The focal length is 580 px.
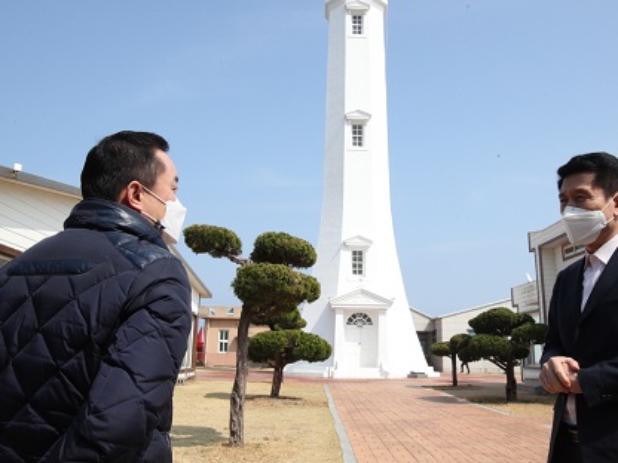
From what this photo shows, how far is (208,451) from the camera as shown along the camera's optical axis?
775cm

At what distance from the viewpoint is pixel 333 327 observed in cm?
2494

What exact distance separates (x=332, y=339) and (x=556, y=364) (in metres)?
23.1

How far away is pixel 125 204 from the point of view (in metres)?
2.03

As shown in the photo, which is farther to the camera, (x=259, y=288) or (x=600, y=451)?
(x=259, y=288)

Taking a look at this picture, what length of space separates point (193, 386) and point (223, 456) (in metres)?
11.8

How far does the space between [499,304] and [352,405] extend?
73.3ft

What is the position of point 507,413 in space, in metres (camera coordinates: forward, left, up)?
(12.09, -4.16, -3.81)

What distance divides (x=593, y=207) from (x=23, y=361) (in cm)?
213

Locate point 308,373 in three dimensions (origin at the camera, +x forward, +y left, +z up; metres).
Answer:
(25.22, 0.01, -6.09)

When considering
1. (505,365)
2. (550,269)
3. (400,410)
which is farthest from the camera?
(550,269)

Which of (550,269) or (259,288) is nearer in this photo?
(259,288)

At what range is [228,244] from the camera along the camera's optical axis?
371 inches

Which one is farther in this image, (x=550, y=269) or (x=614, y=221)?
(x=550, y=269)

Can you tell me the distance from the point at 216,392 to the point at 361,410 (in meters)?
5.58

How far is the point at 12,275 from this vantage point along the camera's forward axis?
1.87 meters

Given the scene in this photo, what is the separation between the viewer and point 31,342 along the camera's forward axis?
1715 millimetres

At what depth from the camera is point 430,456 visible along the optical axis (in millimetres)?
7537

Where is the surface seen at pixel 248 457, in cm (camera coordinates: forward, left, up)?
(741, 74, -283)

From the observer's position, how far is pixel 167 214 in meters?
2.29

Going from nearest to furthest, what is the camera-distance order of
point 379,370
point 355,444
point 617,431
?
point 617,431, point 355,444, point 379,370

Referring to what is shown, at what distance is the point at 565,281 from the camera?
255cm

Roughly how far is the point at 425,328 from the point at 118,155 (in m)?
36.1
